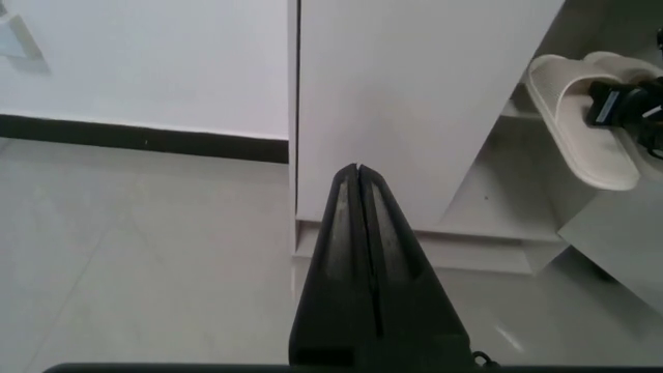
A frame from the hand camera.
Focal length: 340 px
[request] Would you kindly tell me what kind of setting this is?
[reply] It is an indoor space with a smooth, light-coloured floor.
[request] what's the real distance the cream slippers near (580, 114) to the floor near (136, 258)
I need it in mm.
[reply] about 660 mm
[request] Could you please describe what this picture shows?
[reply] A black gripper points toward a white cabinet on a pale, shiny floor, with cream slippers and a dark item at the right and a white wall with a dark baseboard at the left.
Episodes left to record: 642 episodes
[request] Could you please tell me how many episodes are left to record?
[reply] 642 episodes
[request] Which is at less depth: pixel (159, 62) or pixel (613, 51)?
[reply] pixel (613, 51)
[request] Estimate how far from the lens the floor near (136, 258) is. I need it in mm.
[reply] about 567 mm
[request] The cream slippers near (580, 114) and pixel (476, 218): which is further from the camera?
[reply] pixel (476, 218)
